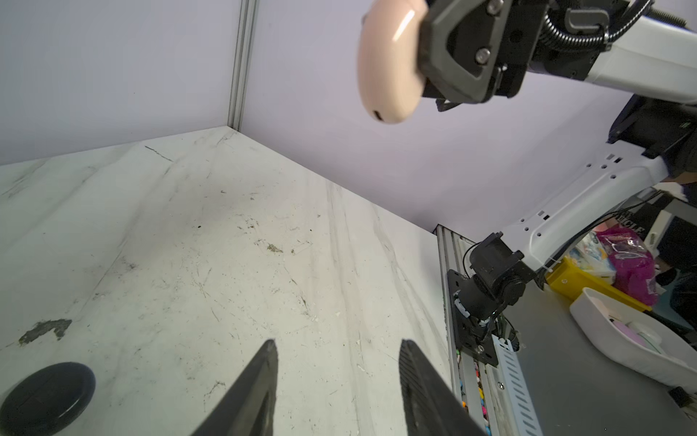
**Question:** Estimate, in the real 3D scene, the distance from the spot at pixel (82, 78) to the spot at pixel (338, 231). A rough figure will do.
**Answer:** Best guess: 518 mm.

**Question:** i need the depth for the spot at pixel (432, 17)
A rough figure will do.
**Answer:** About 98 mm from the camera.

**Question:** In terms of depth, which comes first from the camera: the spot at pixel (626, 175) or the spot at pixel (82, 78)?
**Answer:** The closer one is the spot at pixel (626, 175).

